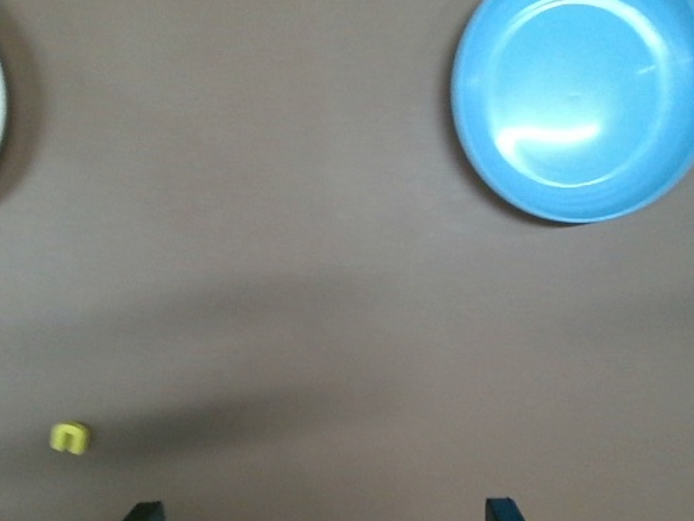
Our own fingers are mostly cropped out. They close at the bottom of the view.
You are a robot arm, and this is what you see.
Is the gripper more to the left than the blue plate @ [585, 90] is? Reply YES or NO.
YES.
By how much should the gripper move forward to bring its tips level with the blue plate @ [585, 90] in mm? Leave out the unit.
279
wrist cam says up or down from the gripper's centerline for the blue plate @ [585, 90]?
up
